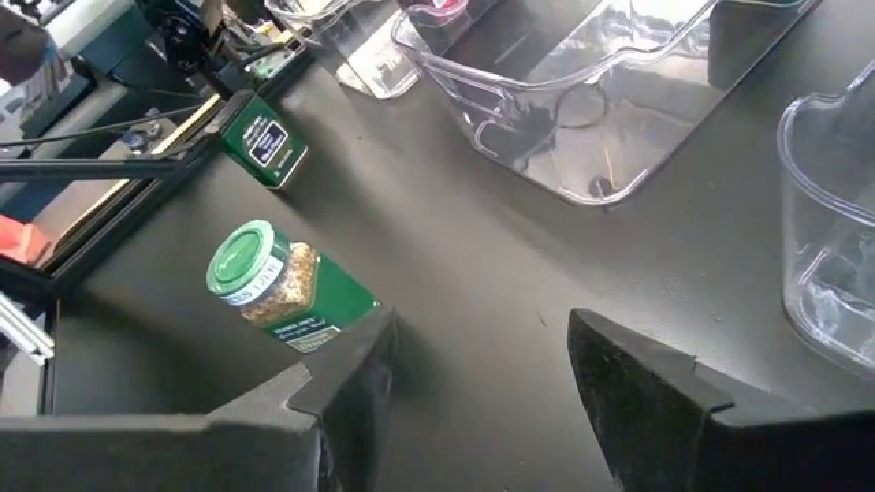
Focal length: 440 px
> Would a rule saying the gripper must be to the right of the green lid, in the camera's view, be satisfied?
yes
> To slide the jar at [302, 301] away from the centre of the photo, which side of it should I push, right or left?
right
